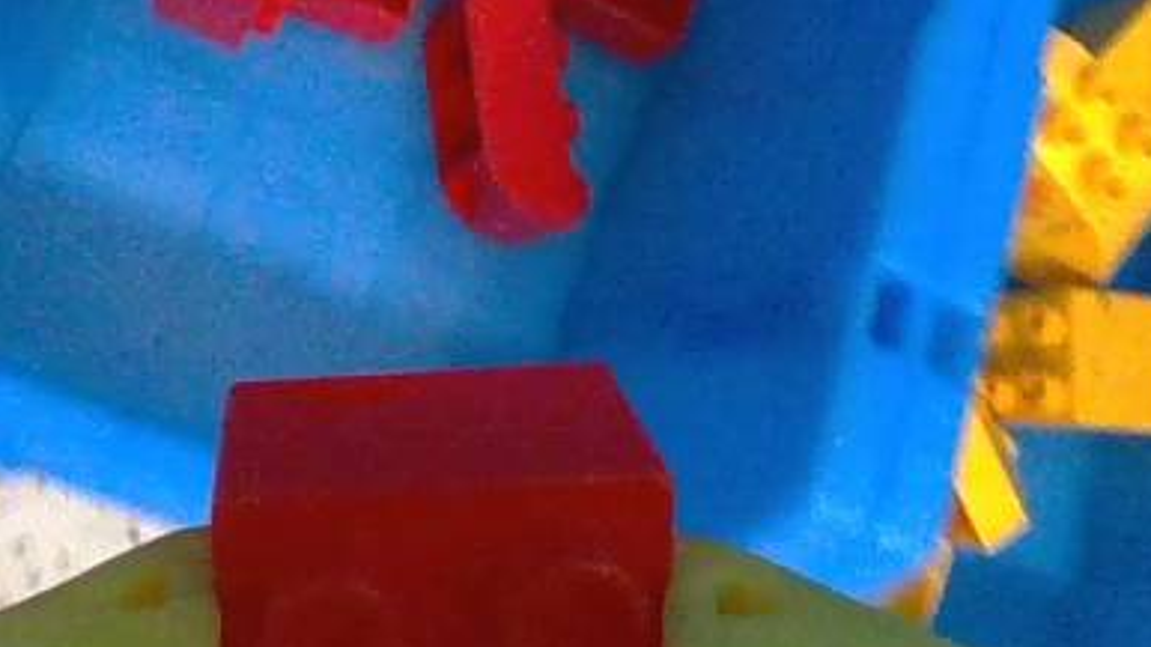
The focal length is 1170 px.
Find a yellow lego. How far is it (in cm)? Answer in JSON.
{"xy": [1104, 362], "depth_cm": 27.0}
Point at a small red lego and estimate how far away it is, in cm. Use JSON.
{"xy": [517, 186], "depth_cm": 24.0}
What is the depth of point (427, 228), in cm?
26.4
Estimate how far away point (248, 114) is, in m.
0.257
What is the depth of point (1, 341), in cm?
23.4
